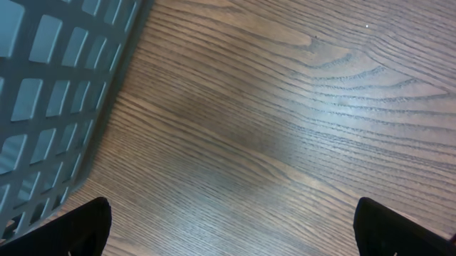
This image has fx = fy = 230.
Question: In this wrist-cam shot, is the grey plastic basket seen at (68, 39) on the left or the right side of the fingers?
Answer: It's left for the grey plastic basket seen at (68, 39).

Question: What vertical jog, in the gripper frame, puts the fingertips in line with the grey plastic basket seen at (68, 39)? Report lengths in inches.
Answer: For the arm to point straight at the grey plastic basket seen at (68, 39), its up/down shift in the gripper's own frame is 2.3 in up.

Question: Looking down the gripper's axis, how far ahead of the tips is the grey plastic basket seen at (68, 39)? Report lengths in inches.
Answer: 3.3 in ahead.

